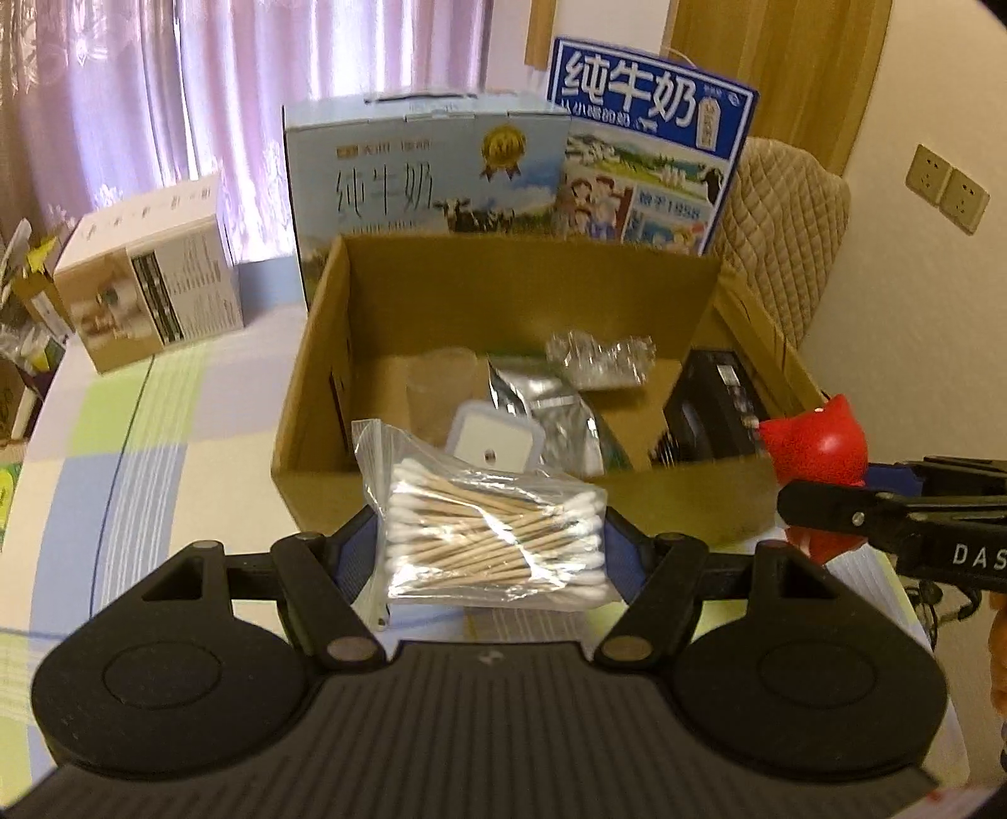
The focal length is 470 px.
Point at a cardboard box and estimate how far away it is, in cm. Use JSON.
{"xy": [145, 280], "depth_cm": 33.1}
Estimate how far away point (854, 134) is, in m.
0.57
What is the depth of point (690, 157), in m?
0.43
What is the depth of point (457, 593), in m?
0.13
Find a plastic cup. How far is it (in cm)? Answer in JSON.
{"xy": [438, 377], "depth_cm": 31.5}
